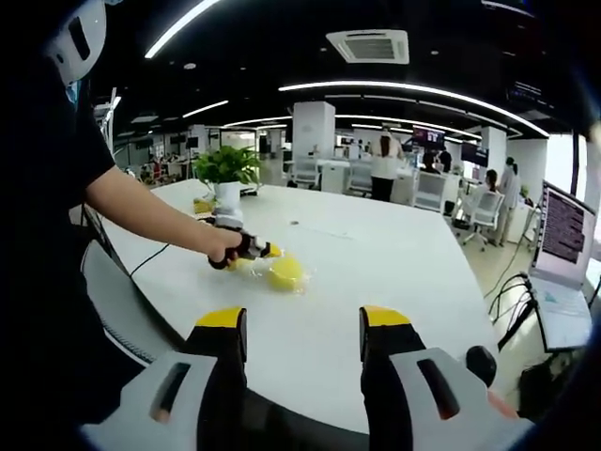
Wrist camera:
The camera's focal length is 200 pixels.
### What distance is there between the potted plant @ (225, 174) and the white table @ (376, 272) in mm?
819 mm.

### Estimate the true distance between the yellow silicone block @ (285, 272) and pixel (183, 319). [mm]
255 mm.

### I want the depth gap: how far behind the white table @ (376, 272) is the potted plant @ (225, 174) in mm?
432 mm.

### Which is at less depth: pixel (216, 338) or the yellow silicone block @ (285, 272)?
Pixel (216, 338).

### how far away is pixel (255, 168) from the camera in this shot
[mm]
1029 mm.

### Work out whether pixel (228, 138) or pixel (407, 309) is the more distant one.
Pixel (228, 138).

### Not the pixel distance, the real one: how far is pixel (377, 163) from pixel (228, 138) in mm?
4721 mm.

### What's the length of the vector from pixel (216, 338) to pixel (227, 130) in mm?
6444 mm.

